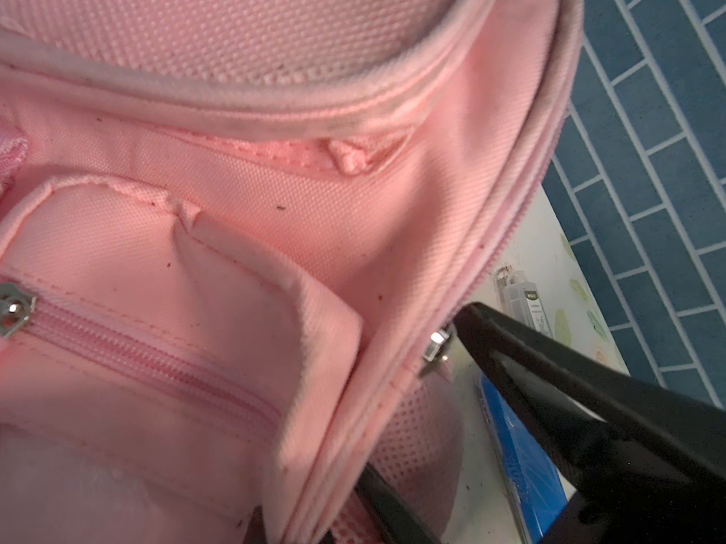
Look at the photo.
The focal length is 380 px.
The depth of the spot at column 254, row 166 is 0.086m.
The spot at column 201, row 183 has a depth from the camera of 0.088m.
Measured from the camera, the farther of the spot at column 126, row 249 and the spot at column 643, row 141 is the spot at column 643, row 141.
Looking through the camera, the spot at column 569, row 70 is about 0.092m away.
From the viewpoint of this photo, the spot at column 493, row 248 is 0.086m away.
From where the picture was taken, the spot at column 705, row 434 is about 0.097m away.
